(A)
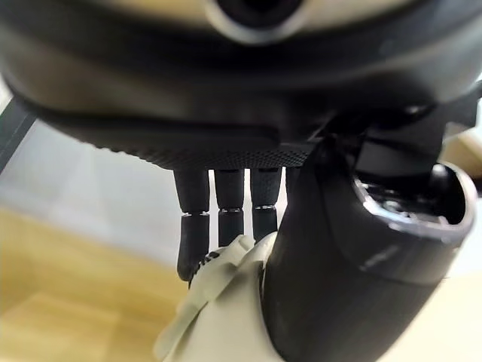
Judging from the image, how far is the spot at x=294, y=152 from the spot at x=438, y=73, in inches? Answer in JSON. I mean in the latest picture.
{"result_in": 1.7}
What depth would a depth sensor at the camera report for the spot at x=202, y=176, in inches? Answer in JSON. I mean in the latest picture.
{"result_in": 5.1}
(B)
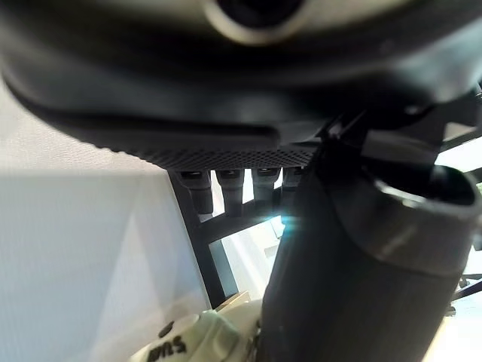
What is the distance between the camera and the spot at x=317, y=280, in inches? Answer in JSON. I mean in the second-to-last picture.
{"result_in": 2.6}
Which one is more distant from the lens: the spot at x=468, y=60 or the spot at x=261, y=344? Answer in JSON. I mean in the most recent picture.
{"result": "spot at x=261, y=344"}
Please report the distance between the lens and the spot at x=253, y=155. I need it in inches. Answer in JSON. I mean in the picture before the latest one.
{"result_in": 3.2}
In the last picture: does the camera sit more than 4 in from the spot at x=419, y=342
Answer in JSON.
{"result": false}
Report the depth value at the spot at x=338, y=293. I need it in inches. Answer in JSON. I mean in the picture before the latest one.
{"result_in": 2.5}
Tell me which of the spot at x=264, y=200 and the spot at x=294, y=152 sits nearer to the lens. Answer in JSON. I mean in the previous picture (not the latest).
{"result": "spot at x=294, y=152"}
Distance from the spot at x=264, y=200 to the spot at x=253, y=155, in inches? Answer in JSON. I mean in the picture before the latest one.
{"result_in": 2.8}
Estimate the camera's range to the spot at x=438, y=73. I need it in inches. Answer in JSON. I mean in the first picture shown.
{"result_in": 1.9}
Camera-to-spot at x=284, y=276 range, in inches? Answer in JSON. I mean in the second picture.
{"result_in": 2.9}
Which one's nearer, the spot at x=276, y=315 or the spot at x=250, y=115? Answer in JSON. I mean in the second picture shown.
{"result": "spot at x=250, y=115"}
